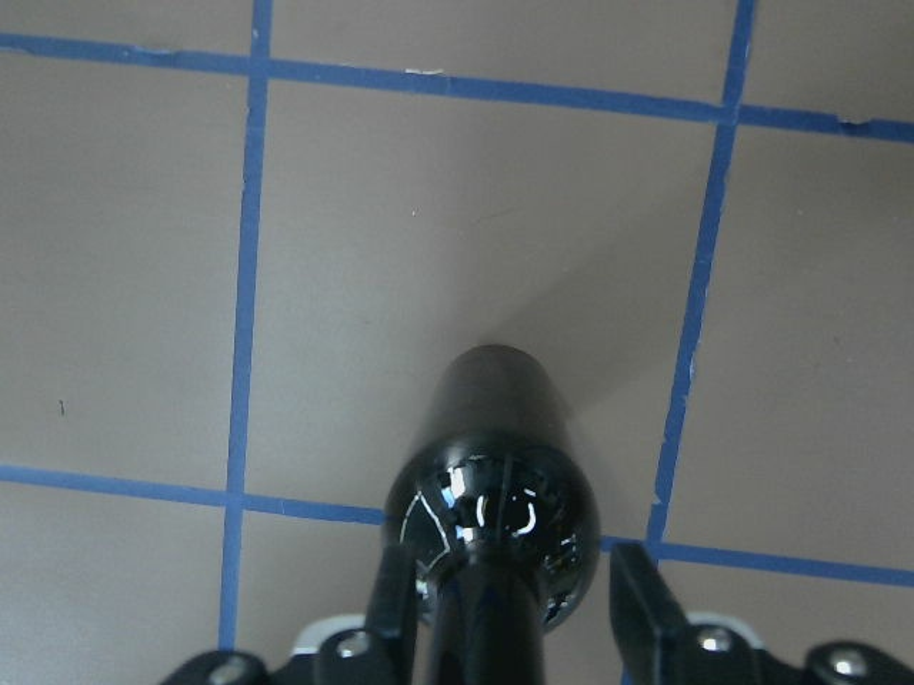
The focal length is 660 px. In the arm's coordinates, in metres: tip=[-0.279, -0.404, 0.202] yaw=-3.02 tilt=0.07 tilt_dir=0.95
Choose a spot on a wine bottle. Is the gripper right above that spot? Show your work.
Wine bottle: at (493, 501)
Where the gripper would land: (512, 581)
Gap right in the image ≈ -0.004 m
Gap up in the image ≈ 0.006 m
Image right, in the arm's axes = (cos(yaw), sin(yaw)) = (cos(-3.02), sin(-3.02)) = (-0.993, -0.121)
Image up, in the arm's axes = (-sin(yaw), cos(yaw)) = (0.121, -0.993)
Move = gap right · image right + gap up · image up = -0.004 · (-0.993, -0.121) + 0.006 · (0.121, -0.993) = (0.005, -0.005) m
New position = tip + move = (-0.279, -0.404) + (0.005, -0.005) = (-0.274, -0.409) m
Length of the move = √(0.005² + (-0.005)²) = 0.007 m
Lined up (within 0.02 m)? 0.007 < 0.02, so yes
